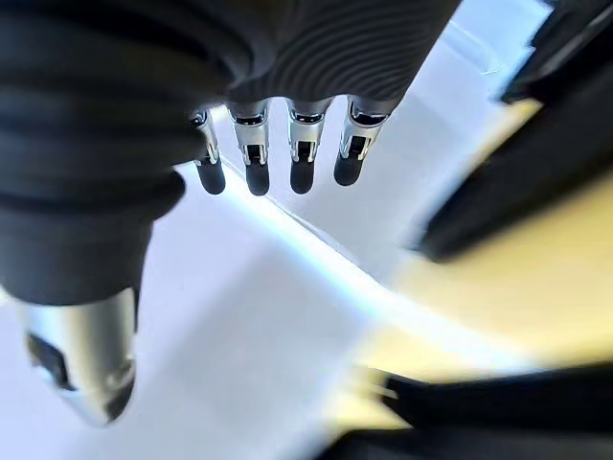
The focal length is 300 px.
[request] Please identify which of point (538, 434) and point (282, 413) is nearest the camera. Reply in plain English.
[reply] Point (538, 434), I think.
[request] In terms of distance to the camera, which is greater: point (350, 50) or point (268, 213)? Reply in plain English.
[reply] Point (268, 213), by depth.
[request] How far into the scene is point (65, 355), counting from the camera? Reply in plain English.
[reply] The camera is 69mm from point (65, 355).
[request] Please compute the straight-line distance between point (538, 434) and point (350, 50). Reply in plain English.
[reply] About 110mm, straight-line.
[request] the camera and point (319, 243) more than 500mm apart?
[reply] yes
